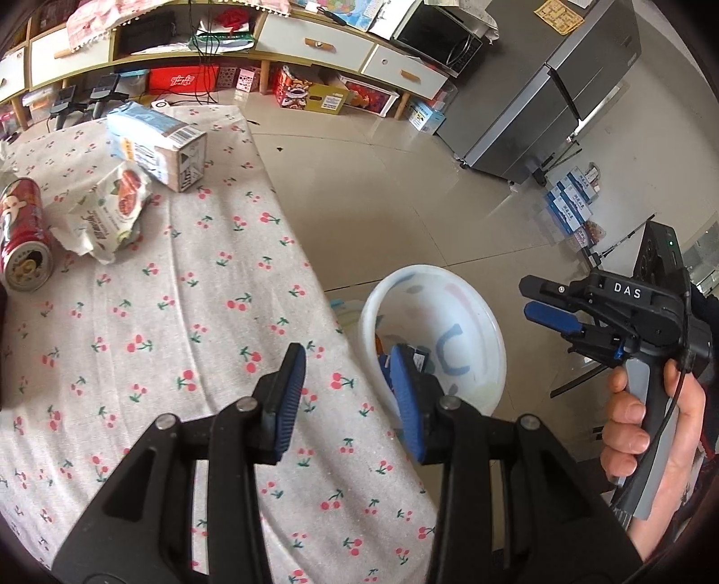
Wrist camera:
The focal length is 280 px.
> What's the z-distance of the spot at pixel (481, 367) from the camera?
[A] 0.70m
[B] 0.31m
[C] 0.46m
[B] 0.31m
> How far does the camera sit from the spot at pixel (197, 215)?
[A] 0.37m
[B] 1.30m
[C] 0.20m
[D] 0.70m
[C] 0.20m
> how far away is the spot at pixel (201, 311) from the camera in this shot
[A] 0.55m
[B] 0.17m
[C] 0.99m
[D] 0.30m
[B] 0.17m
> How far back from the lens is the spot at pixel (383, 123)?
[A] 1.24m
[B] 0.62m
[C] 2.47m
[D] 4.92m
[A] 1.24m
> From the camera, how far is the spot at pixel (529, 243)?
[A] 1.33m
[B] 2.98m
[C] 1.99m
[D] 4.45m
[A] 1.33m
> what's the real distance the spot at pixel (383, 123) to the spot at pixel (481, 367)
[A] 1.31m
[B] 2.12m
[A] 1.31m
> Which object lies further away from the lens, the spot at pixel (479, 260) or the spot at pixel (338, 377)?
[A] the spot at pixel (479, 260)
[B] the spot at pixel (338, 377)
[A] the spot at pixel (479, 260)
